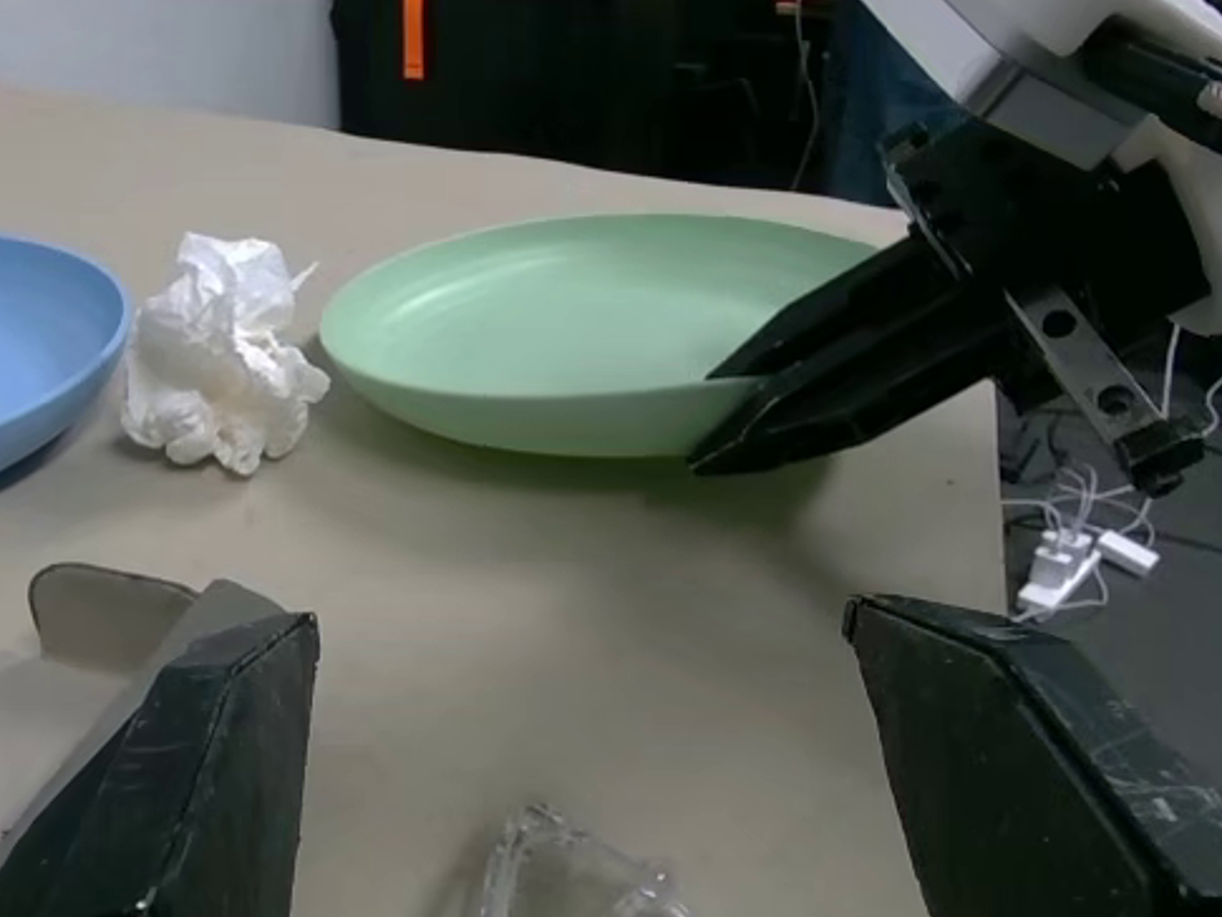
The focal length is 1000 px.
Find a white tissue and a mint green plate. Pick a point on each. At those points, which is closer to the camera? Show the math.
White tissue: at (217, 384), depth ≈ 25.8 cm
Mint green plate: at (565, 336), depth ≈ 34.5 cm
Compare the depths: 25.8 < 34.5
Closer to the camera: white tissue
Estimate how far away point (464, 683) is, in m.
0.20
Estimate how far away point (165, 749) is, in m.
0.07
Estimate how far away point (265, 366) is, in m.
0.26
